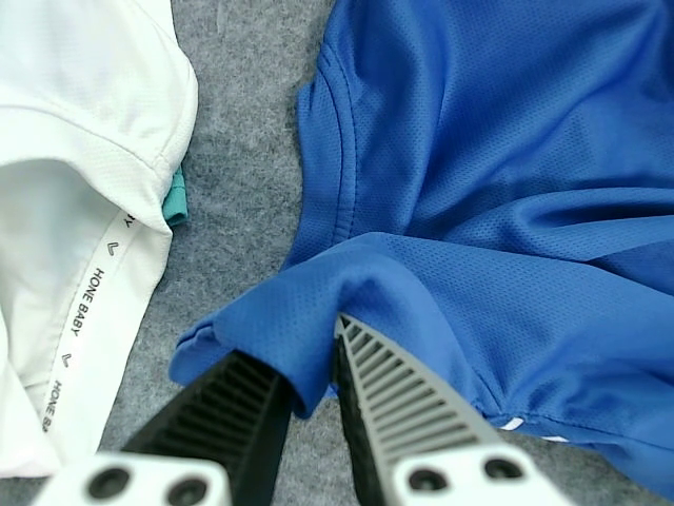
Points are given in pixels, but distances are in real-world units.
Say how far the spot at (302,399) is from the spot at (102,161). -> Approximately 0.106 m.
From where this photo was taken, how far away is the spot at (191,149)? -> Approximately 0.189 m.
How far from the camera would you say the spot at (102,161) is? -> Approximately 0.161 m.
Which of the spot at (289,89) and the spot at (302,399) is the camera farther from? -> The spot at (289,89).
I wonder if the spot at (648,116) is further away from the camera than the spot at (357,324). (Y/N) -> Y.
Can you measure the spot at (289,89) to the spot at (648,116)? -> Approximately 0.148 m.
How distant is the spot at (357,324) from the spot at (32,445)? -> Approximately 0.130 m.
